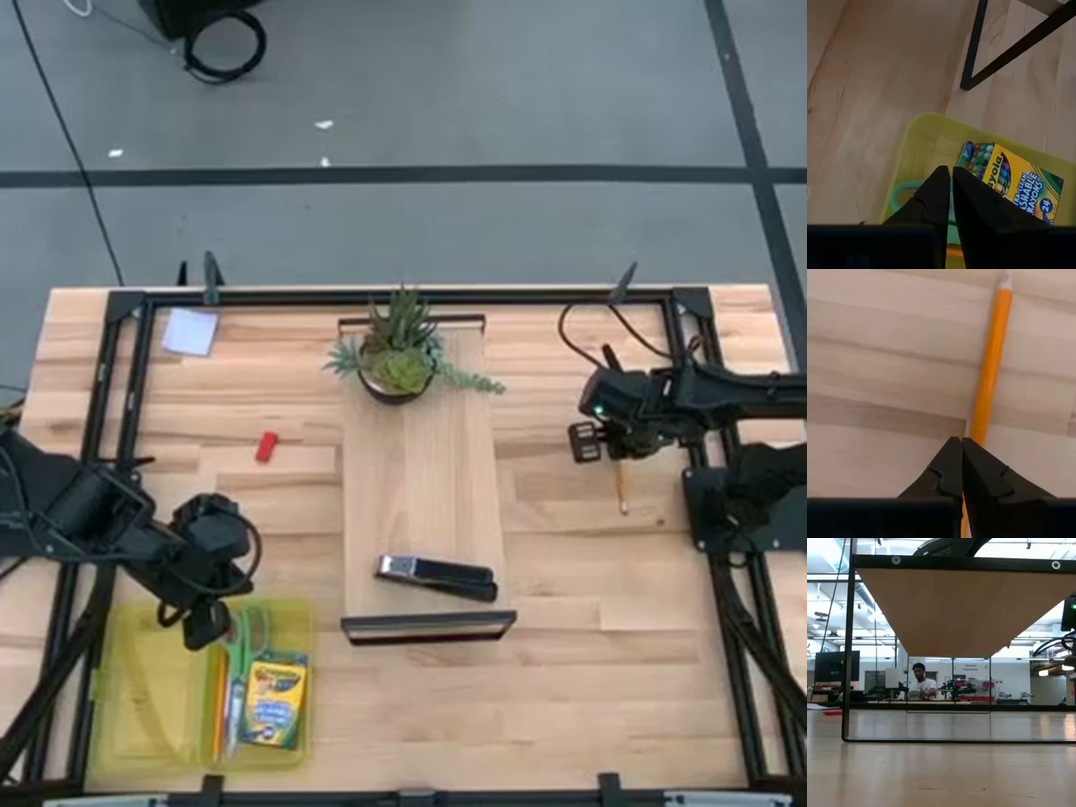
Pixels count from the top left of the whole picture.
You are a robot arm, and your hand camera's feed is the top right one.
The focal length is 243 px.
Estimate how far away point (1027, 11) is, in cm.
33.4
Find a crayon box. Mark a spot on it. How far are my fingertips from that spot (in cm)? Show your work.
Where the fingertips would meet: at (953, 179), depth ≈ 11.0 cm
Crayon box: at (1012, 179), depth ≈ 25.3 cm
Forward = object depth − fingertip depth = 25.3 − 11.0 = 14.3 cm
Right of the fingertips ≈ 7.4 cm
Down from the fingertips ≈ 2.5 cm
Total distance = √(forward² + right² + down²) = √(14.3² + 7.4² + 2.5²) = 16.3 cm
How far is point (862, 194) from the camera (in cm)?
23.3
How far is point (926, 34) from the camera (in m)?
0.278
